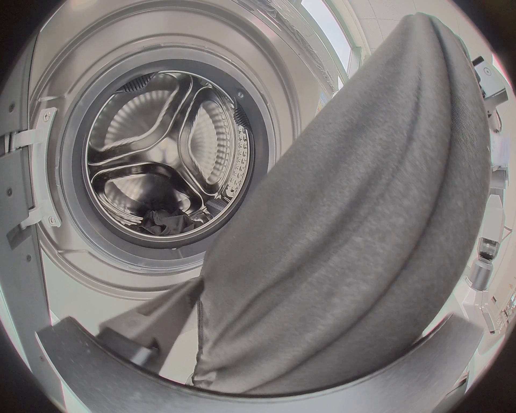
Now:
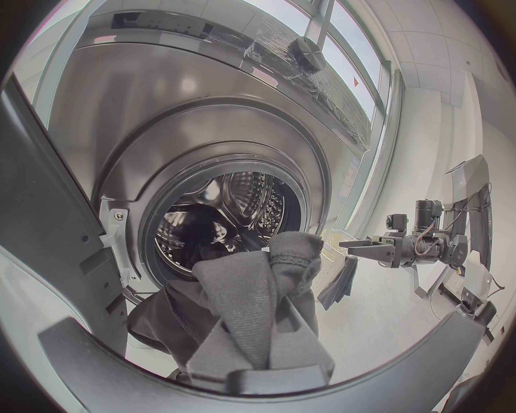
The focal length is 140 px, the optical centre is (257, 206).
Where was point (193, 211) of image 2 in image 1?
[149, 174]
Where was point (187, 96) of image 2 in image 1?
out of view
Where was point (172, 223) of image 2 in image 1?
[127, 193]
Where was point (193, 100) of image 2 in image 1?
out of view
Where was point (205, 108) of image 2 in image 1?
out of view
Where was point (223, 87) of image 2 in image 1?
out of view
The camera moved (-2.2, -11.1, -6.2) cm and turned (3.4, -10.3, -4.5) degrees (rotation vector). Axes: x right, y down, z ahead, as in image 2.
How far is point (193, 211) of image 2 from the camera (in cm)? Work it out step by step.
Same point in image 1: (149, 174)
Lens distortion: too large to triangulate
Estimated depth ≈ 47.1 cm
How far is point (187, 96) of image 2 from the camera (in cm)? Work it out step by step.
Same point in image 1: out of view, so can't triangulate
Estimated depth ≈ 10.8 cm
